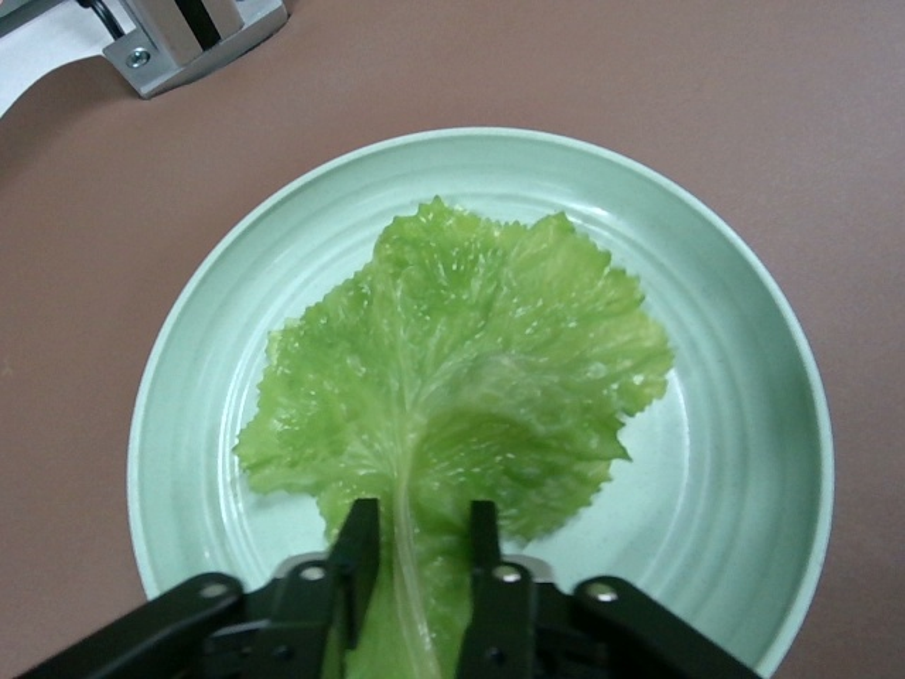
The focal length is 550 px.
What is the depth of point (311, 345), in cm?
17.7
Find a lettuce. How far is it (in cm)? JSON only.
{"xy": [467, 355], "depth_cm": 16.4}
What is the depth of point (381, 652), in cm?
13.3
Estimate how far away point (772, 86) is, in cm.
22.5
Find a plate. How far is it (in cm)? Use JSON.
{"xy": [734, 466], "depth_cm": 15.7}
